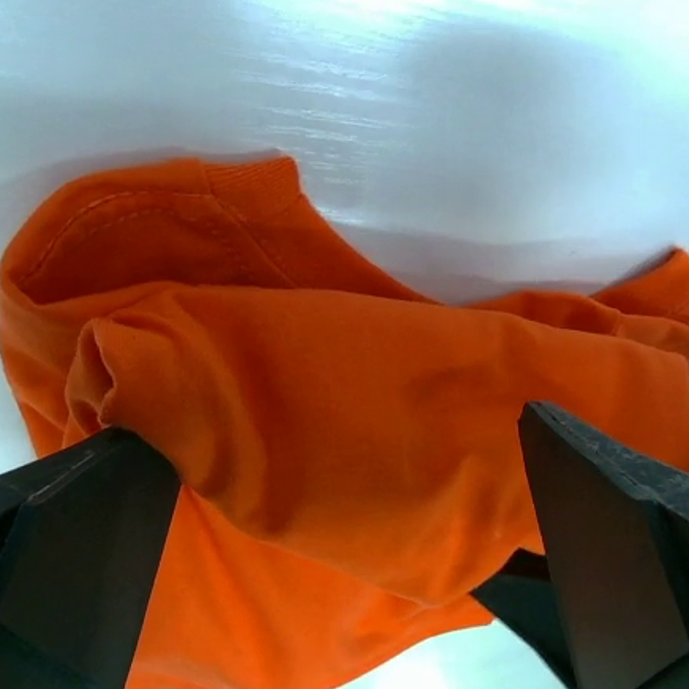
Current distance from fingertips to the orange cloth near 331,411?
Measured from the fingertips, the orange cloth near 331,411 is 1 centimeter away.

